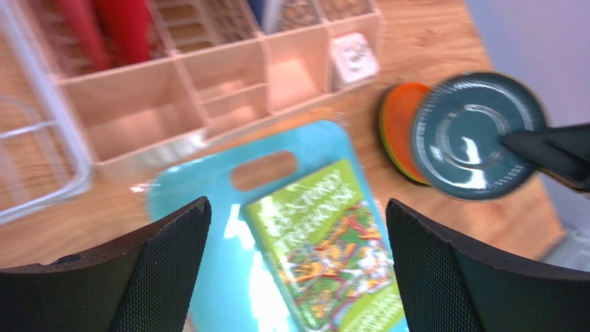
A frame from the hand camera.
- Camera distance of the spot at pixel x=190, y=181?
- 12.0 inches
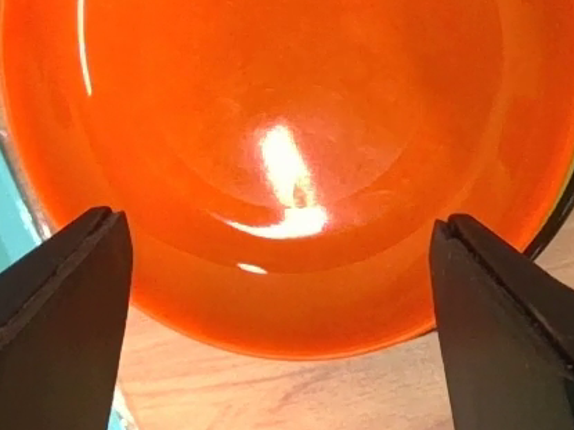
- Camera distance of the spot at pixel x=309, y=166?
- 9.2 inches
